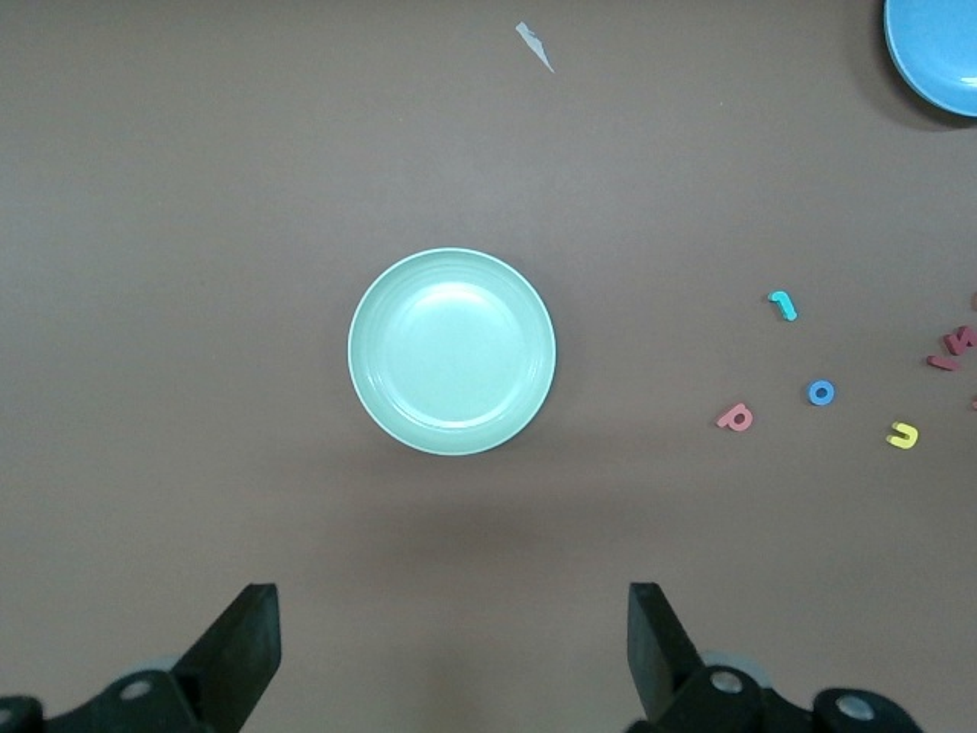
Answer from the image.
To face the green plate at x=452, y=342 head-on, the hand should translate 0.030 m left and 0.055 m up.
Seen from the camera, the green plate at x=452, y=342 lies at a depth of 0.582 m.
